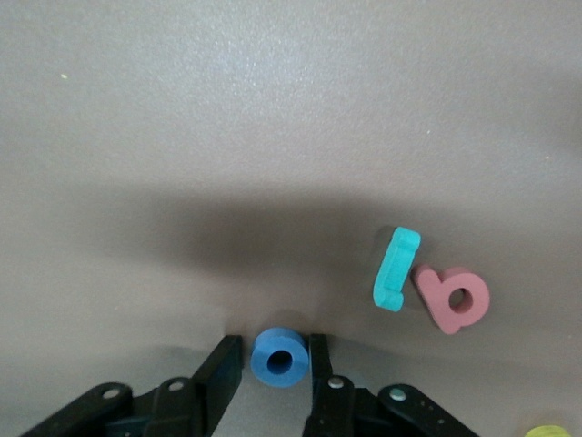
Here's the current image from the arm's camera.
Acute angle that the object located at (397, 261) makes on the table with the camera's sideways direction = 74 deg
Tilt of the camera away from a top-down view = 12 deg
